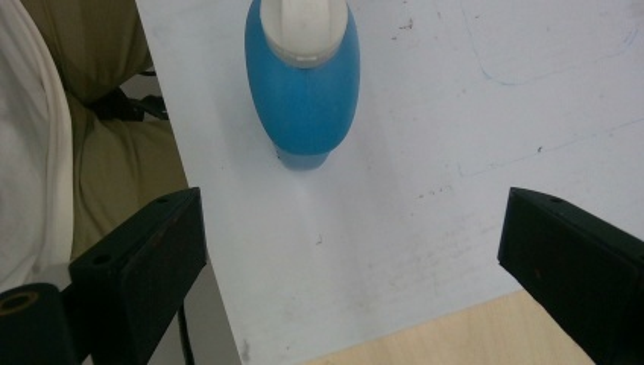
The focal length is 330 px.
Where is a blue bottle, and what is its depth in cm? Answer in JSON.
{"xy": [303, 49], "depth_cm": 12.7}
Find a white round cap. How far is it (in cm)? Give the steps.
Pixel: (303, 23)
Edge pixels: (266, 34), (344, 34)
Size in the image = 344 − 266 = 78 px
Real size ≈ 3.0 cm
Distance from the camera = focal length × real size ÷ size in the image = 330 × 3.0 ÷ 78 = 12.7 cm
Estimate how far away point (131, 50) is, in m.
0.47
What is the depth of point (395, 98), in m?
0.32
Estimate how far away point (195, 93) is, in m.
0.31
